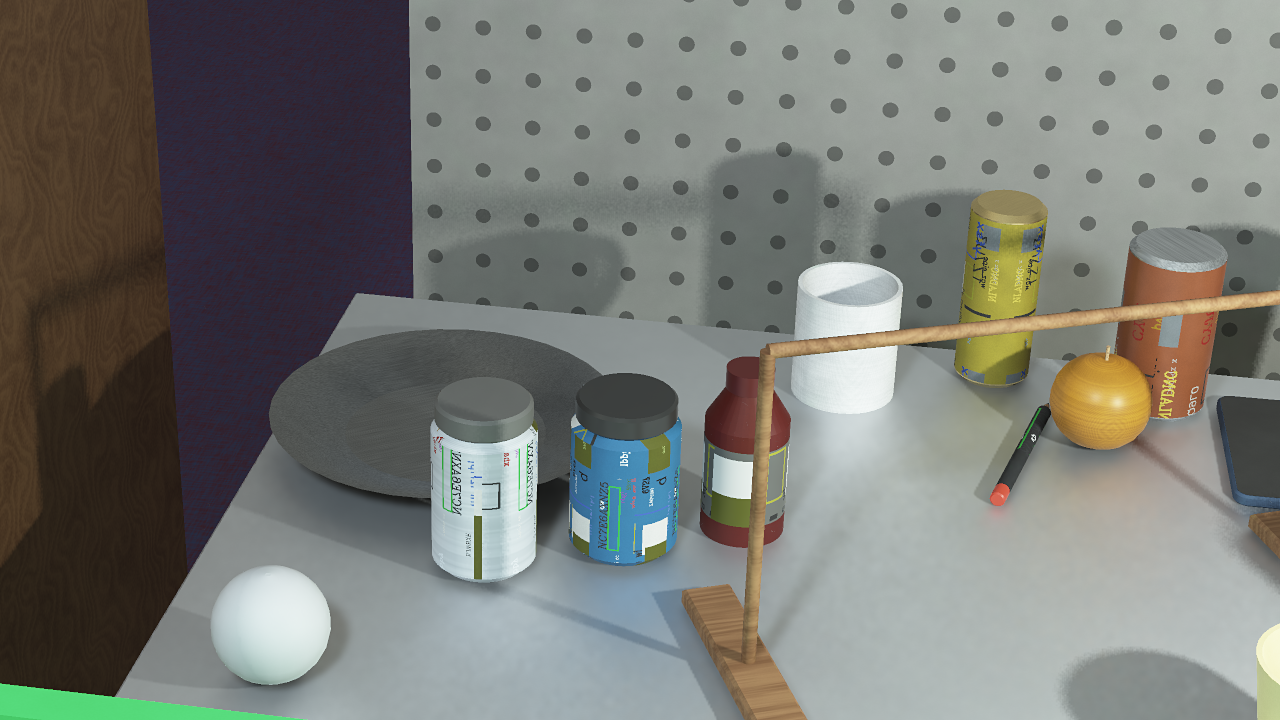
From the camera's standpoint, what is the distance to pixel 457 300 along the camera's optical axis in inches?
78.21

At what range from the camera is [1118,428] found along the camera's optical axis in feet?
5.022

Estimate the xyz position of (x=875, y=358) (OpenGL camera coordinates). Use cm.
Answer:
(16.2, 0.1, -158.2)

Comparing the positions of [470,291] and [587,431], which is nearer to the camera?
[587,431]

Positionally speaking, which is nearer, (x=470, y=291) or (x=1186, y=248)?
(x=1186, y=248)

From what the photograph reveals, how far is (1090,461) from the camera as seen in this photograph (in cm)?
154.9

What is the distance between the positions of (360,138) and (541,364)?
261.1 cm

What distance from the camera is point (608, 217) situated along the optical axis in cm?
192.9

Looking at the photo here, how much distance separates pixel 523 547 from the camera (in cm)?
139.0

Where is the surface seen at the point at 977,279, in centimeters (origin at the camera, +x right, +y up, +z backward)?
(23.5, 5.6, -160.3)

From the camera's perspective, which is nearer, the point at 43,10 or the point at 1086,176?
the point at 43,10

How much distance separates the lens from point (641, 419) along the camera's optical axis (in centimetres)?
136.7

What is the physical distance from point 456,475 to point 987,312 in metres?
0.443

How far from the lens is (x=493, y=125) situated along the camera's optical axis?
1907mm

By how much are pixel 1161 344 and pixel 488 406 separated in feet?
1.625

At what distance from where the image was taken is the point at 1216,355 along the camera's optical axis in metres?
1.904

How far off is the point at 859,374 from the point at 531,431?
1.007 ft

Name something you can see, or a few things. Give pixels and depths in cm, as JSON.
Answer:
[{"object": "plate", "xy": [390, 395], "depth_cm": 159.2}, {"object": "bottle", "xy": [736, 459], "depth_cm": 141.0}]
